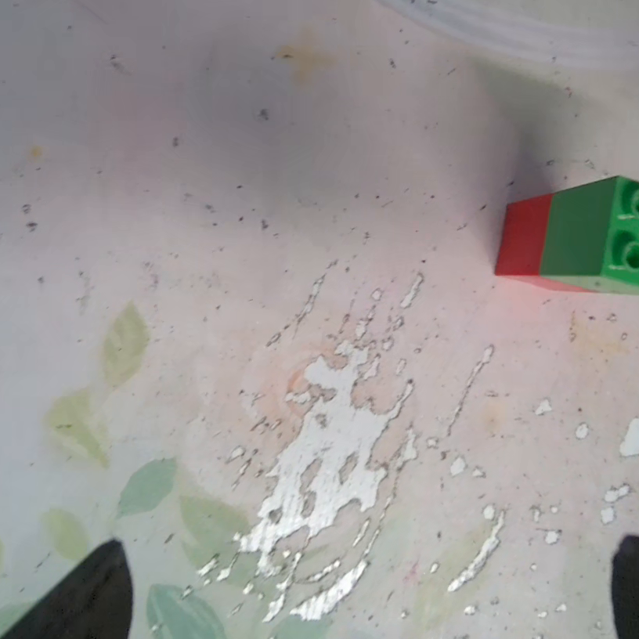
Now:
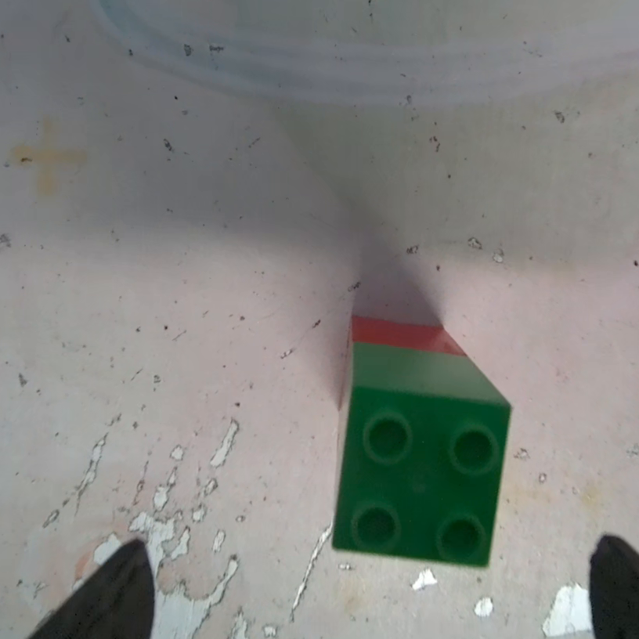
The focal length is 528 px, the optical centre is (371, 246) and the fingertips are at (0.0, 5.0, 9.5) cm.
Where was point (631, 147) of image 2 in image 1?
out of view
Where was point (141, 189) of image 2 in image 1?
[370, 92]
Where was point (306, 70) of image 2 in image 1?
[489, 27]
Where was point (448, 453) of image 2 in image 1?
out of view
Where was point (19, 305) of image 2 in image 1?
[269, 165]
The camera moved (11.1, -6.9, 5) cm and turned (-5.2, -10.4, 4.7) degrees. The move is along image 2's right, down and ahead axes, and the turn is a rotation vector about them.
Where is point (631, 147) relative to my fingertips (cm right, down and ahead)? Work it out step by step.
In image 1: out of view, so can't triangulate
Depth by eye ≈ 17.7 cm
Right of the camera ≈ 8.8 cm
Down from the camera ≈ -3.1 cm
From the fingertips = (right, down, depth) − fingertips = (8.8, -3.1, 17.7) − (0.0, 5.0, 9.5) = (8.8, -8.1, 8.2) cm
Between the fingers? no
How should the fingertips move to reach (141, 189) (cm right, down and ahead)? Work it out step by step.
In image 1: (370, 92)
Lens distortion: small
Corrected for the turn = (370, 92) rotated by (5.2, 10.4, -4.7) degrees = (453, 32)
Shift in x = 453 − 141 = 312 px
Pixels from centre = 453 − 371 = 82 px
Depth = (focal length × move right − pixels from centre × move ahead) / shift = (528 × 11.1 − 82 × 5) / 312 = (5860.8 − 410) / 312 = 5450.8 / 312 = 17.5 cm
Right of the camera = (x − centre x) × depth / focal length = (141 − 371) × 17.5 / 528 = -7.6 cm
Down from the camera = (y − centre y) × depth / focal length = (189 − 246) × 17.5 / 528 = -1.9 cm
From the fingertips = (right, down, depth) − fingertips = (-7.6, -1.9, 17.5) − (0.0, 5.0, 9.5) = (-7.6, -6.9, 8.0) cm
Between the fingers? no
